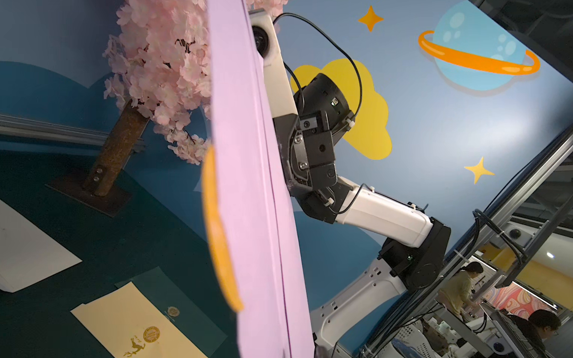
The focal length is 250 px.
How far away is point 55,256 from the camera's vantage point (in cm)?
43.3

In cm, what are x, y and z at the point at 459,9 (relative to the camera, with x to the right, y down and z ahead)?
(43.6, -39.4, 67.1)

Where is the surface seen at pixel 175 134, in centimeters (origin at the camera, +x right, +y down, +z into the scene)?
(-28.0, -9.9, 66.1)

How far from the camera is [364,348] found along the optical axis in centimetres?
73.3

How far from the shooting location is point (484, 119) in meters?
0.67

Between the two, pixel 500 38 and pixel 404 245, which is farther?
pixel 500 38

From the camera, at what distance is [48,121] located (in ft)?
2.03

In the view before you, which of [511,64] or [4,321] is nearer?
[4,321]

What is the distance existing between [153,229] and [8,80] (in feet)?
1.23

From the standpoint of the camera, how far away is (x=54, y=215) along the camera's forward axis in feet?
1.64

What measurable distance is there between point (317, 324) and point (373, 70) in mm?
630

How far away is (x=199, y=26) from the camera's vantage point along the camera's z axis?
16.95 inches

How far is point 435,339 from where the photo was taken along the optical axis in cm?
102.1

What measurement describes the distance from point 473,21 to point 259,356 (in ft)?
2.85

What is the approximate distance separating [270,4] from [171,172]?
1.734 ft

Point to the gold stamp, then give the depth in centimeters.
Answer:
(151,334), 42.0 centimeters

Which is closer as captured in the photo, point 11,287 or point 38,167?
point 11,287

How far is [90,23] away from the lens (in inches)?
23.42
